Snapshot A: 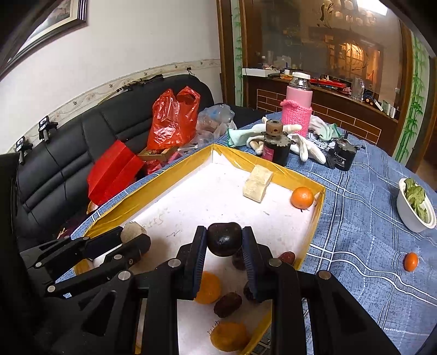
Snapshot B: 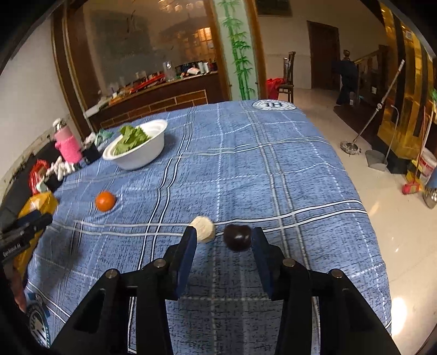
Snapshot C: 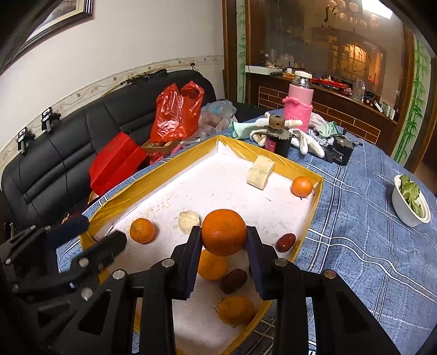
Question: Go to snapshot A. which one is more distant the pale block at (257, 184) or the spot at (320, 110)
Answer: spot at (320, 110)

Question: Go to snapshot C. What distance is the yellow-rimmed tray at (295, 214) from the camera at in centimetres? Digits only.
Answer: 24

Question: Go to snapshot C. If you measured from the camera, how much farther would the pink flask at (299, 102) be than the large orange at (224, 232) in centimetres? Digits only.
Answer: 24

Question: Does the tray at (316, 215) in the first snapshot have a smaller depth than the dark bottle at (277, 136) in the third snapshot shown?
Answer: yes

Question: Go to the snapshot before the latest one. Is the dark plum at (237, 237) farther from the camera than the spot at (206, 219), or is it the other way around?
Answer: spot at (206, 219)

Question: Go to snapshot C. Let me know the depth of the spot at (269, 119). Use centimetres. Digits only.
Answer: 31

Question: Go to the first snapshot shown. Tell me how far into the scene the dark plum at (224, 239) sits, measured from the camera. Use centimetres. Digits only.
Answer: 11

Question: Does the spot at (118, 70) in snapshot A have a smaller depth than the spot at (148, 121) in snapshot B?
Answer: no

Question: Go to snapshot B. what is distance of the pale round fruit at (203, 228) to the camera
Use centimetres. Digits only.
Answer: 16

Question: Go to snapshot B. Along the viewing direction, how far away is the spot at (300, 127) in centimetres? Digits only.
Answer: 30

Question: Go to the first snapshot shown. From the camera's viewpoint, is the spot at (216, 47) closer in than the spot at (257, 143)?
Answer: no

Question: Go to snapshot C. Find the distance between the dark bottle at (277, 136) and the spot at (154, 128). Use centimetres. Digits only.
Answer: 68

